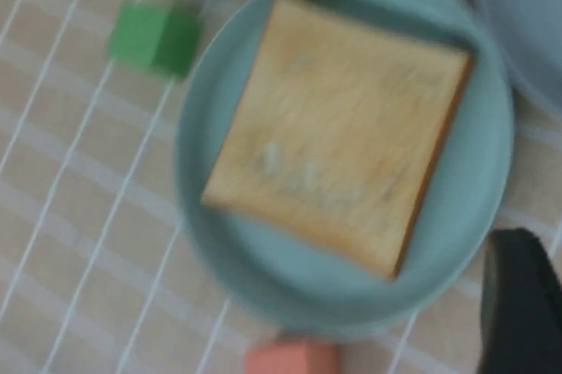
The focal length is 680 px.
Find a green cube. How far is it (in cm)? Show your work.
Location: (156, 32)
Edges: (147, 70), (163, 6)
Size in the image = √((163 − 147)² + (70 − 6)²) = 66 px
True size ≈ 3.8 cm
Depth = focal length × true size ÷ size in the image = 680 × 3.8 ÷ 66 = 39.2 cm
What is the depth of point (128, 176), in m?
0.41
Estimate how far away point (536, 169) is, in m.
0.33
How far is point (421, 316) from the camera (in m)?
0.33
